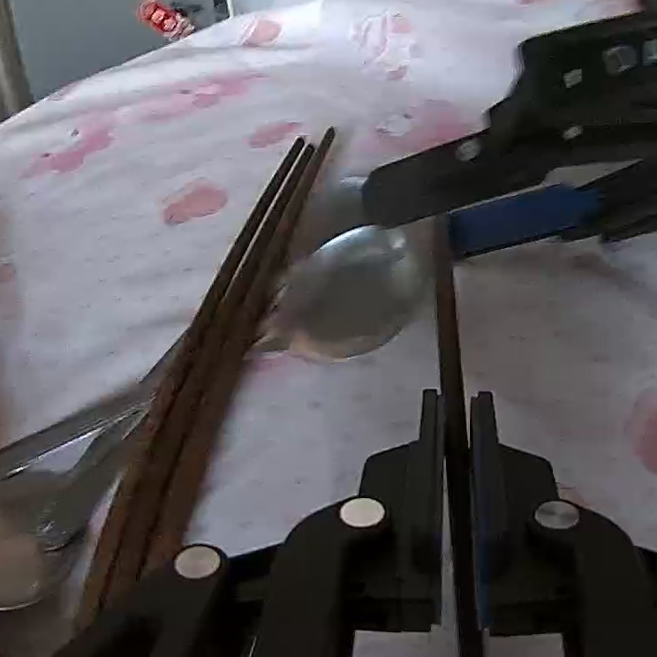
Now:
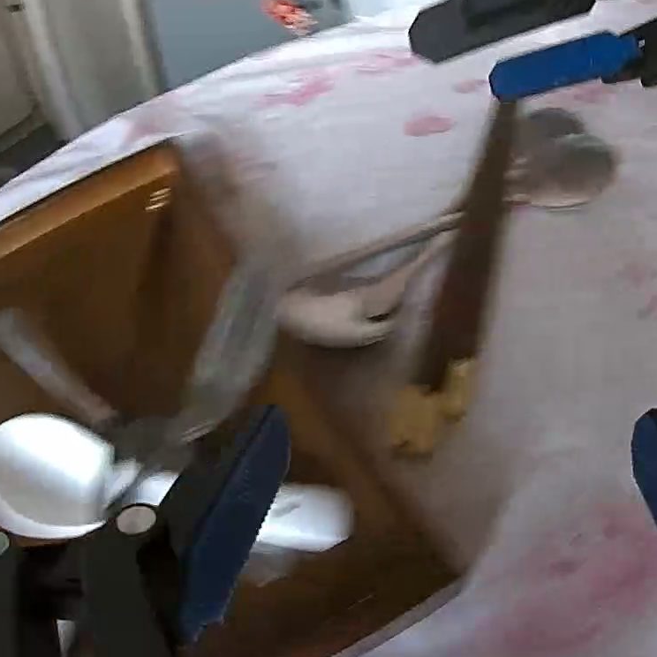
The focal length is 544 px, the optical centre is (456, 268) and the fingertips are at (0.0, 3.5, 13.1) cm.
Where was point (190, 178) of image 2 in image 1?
out of view
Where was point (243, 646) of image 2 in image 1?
out of view
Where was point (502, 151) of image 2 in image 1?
[277, 250]
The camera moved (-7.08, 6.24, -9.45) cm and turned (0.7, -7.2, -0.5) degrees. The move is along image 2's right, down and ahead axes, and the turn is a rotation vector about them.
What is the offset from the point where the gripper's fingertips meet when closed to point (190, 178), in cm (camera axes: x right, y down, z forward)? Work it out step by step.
In image 1: out of view, so can't triangulate
Estimated depth: about 25.1 cm
Right of the camera: about -13.6 cm
Down from the camera: about -4.6 cm
From the fingertips = (right, down, depth) - fingertips = (-13.6, -4.6, 25.1) - (0.0, 3.5, 13.1) = (-13.6, -8.1, 12.0) cm
If I closed now, would that point be between the fingertips? no
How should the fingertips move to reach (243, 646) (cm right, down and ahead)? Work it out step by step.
In image 1: out of view, so can't triangulate
Estimated depth: about 11.9 cm
Right of the camera: about -6.1 cm
Down from the camera: about 10.9 cm
From the fingertips = (right, down, depth) - fingertips = (-6.1, 10.9, 11.9) - (0.0, 3.5, 13.1) = (-6.1, 7.4, -1.2) cm
If I closed now, would that point be between the fingertips? no
